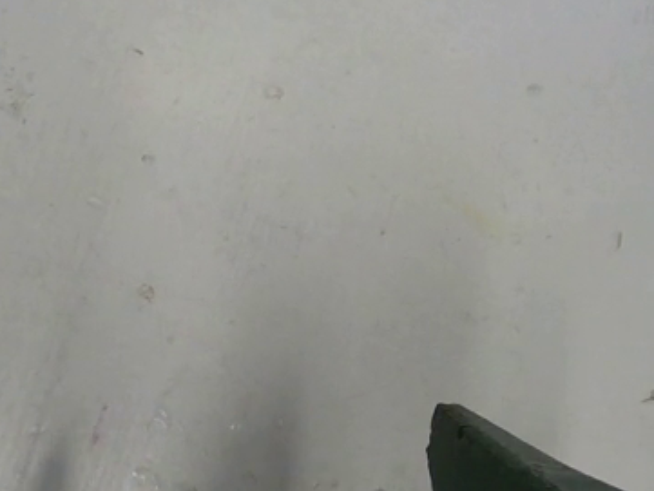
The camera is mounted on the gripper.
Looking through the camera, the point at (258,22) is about 27 cm away.
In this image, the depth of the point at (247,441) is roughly 22 cm.
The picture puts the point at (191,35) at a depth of 26 cm.
